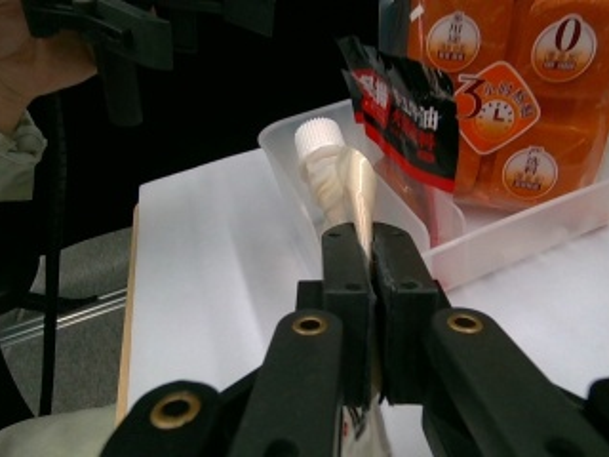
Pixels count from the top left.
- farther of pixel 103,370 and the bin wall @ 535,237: pixel 103,370
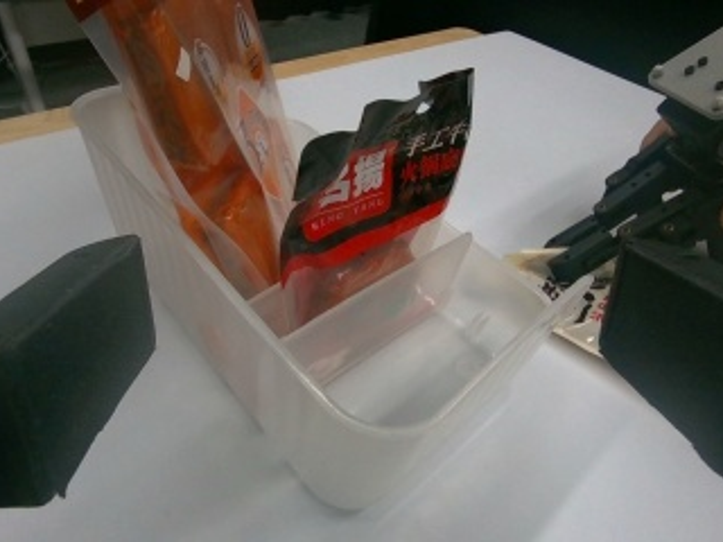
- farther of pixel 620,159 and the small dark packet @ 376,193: pixel 620,159
